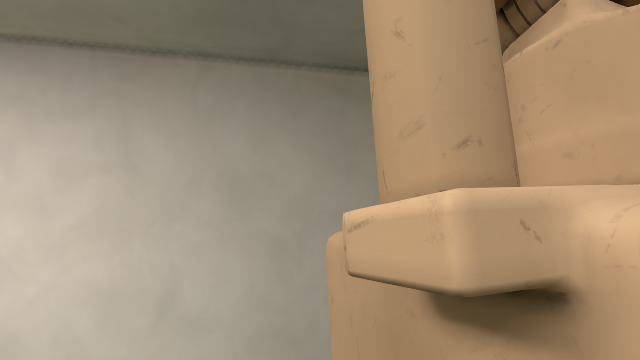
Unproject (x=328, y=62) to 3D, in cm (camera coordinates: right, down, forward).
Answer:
(6.4, -88.2, 280.3)

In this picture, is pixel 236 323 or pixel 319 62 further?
pixel 319 62

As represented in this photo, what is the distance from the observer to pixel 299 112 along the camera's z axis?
275.8cm

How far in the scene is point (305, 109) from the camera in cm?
277.7

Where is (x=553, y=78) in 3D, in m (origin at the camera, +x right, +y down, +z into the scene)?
(0.143, -0.062, 0.229)

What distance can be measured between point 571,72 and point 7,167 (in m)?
2.703

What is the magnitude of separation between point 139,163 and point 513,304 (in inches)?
99.59

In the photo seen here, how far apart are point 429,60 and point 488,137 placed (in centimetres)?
3.3

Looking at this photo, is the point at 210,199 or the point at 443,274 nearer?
the point at 443,274

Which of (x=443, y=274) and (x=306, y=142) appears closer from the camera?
(x=443, y=274)

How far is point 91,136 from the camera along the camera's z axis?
228.5 centimetres

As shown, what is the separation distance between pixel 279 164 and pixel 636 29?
8.150 feet

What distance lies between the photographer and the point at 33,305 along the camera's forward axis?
81.03 inches

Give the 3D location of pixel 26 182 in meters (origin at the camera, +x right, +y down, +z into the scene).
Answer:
(-1.681, 0.014, 2.139)

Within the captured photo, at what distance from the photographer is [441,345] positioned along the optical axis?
0.164m

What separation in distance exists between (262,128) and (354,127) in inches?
28.24

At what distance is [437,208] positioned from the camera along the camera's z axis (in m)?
0.104

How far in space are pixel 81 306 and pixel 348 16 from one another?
2.286 meters

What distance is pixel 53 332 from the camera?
2.068 meters

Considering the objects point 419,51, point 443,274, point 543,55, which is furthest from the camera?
point 543,55

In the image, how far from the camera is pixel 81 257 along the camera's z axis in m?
2.167

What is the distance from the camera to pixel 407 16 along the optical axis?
135mm

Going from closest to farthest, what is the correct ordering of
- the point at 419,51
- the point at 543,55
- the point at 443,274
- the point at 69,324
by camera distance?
1. the point at 443,274
2. the point at 419,51
3. the point at 543,55
4. the point at 69,324
